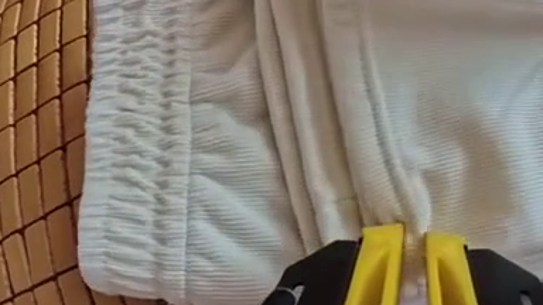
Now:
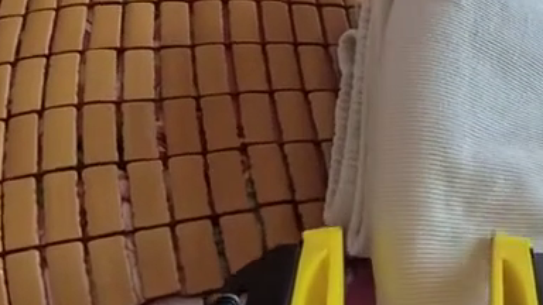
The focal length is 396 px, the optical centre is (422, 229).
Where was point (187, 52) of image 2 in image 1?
hidden
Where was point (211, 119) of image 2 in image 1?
hidden
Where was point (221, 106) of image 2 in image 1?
hidden
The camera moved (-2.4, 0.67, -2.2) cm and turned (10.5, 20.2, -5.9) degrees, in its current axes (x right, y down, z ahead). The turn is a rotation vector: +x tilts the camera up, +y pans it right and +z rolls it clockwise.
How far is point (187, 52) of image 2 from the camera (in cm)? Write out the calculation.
Same point in image 1: hidden, so can't triangulate
Depth ≈ 23.6 cm
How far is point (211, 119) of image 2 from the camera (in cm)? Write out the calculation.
Same point in image 1: hidden, so can't triangulate
Depth ≈ 23.6 cm
